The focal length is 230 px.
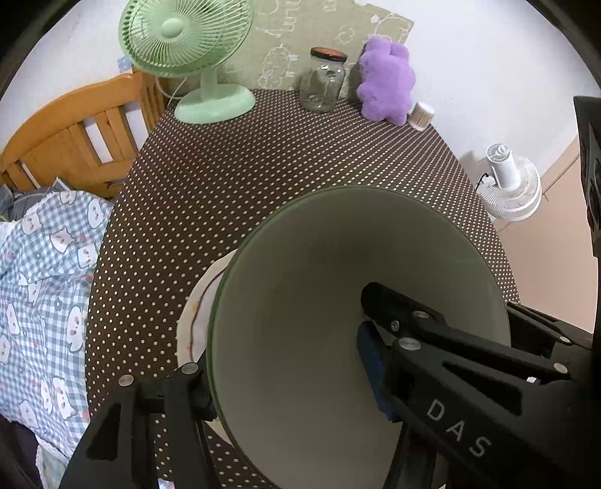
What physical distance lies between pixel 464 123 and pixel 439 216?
776 millimetres

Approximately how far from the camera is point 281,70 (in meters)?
0.40

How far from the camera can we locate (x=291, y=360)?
0.267ft

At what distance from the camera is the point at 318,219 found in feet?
0.28

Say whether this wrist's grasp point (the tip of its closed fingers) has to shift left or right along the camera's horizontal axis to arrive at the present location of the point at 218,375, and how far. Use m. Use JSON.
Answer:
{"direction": "left", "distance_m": 0.022}

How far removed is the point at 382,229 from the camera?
9.7 centimetres

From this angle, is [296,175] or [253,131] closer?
[296,175]

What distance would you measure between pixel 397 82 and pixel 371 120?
0.12 meters

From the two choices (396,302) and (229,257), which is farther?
(229,257)

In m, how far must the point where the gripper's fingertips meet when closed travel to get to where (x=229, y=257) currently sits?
0.11

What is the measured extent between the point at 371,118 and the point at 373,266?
1.537 ft

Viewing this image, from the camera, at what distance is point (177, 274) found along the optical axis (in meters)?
0.23

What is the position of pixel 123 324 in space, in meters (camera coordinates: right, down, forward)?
(-0.195, 0.068, 0.189)

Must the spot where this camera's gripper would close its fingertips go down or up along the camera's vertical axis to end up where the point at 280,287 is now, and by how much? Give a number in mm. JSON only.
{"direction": "up", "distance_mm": 25}

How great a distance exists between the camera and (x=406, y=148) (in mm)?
407

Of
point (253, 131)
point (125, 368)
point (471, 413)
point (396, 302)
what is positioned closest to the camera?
point (471, 413)

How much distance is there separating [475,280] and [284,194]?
0.824 feet

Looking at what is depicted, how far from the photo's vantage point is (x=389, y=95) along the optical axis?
1.224ft

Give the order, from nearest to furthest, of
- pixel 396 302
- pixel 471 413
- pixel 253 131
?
pixel 471 413
pixel 396 302
pixel 253 131

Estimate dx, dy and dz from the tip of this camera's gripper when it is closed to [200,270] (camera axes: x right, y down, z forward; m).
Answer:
(-0.111, -0.026, 0.102)

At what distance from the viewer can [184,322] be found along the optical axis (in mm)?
171

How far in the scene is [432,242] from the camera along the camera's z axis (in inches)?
3.83

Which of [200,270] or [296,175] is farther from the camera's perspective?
[296,175]

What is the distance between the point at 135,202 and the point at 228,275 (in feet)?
0.98

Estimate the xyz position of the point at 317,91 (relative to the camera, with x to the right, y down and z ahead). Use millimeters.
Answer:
(28, -326, 354)

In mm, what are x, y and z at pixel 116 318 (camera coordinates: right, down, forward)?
(-207, 62, 189)

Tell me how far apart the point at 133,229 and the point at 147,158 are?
5.76 inches
